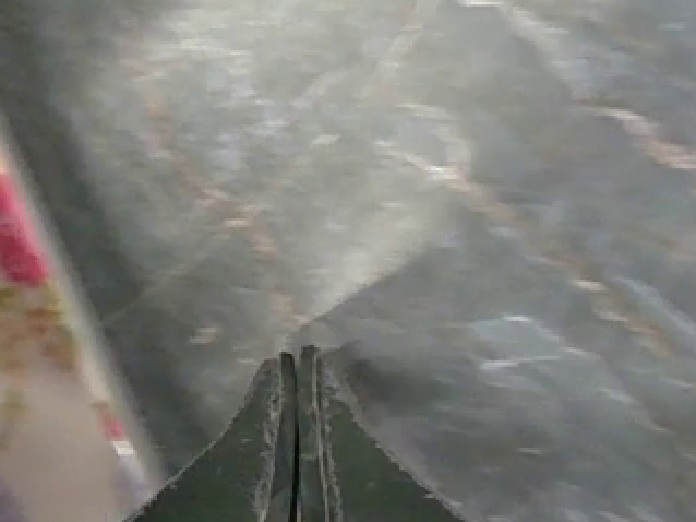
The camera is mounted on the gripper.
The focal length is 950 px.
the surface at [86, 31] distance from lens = 15.3 cm
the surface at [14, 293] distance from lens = 16.7 cm
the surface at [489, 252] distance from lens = 14.1 cm
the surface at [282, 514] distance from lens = 8.5 cm
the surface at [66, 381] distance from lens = 16.8 cm
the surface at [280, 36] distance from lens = 14.3 cm
